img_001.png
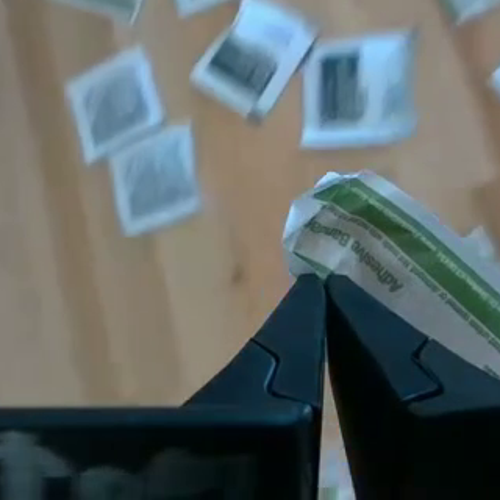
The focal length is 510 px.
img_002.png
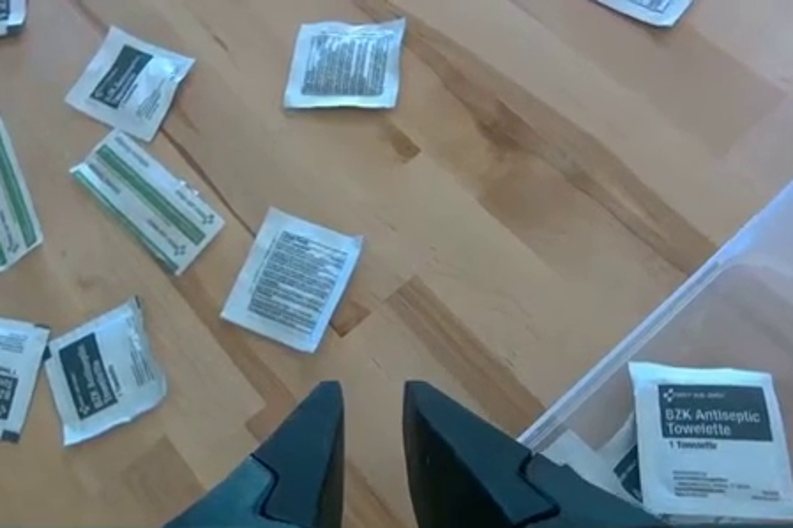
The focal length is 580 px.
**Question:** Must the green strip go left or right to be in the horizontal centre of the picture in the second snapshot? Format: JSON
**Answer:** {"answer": "right"}

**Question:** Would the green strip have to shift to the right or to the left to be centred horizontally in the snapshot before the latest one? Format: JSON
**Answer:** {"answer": "left"}

